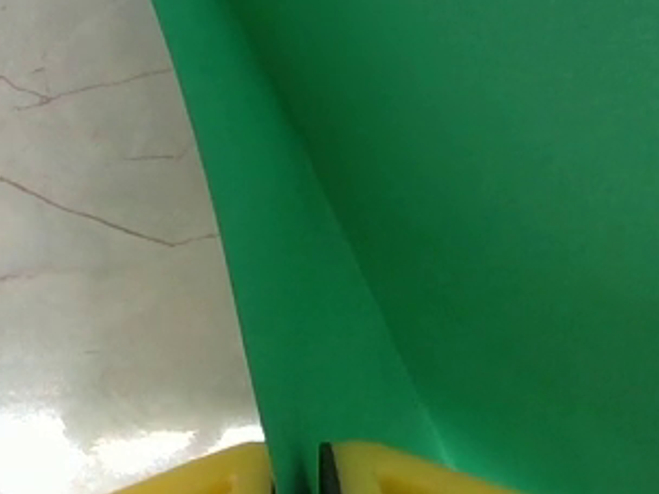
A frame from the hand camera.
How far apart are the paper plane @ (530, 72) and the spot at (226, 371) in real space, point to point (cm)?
Somewhere around 6.0 cm.
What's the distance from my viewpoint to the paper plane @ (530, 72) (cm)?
The camera is 11.6 cm from the paper plane @ (530, 72).
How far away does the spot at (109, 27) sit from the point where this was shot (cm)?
Roughly 10.9 cm from the viewpoint.
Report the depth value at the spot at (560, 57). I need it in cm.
It's 11.6 cm away.
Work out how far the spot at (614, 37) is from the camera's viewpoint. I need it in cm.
The camera is 11.6 cm from the spot at (614, 37).
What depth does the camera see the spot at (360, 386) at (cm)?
12.4 cm from the camera.
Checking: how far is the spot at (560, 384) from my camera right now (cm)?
Roughly 13.3 cm from the viewpoint.
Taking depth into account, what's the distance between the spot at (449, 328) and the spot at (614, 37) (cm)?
Around 4.9 cm, point to point.
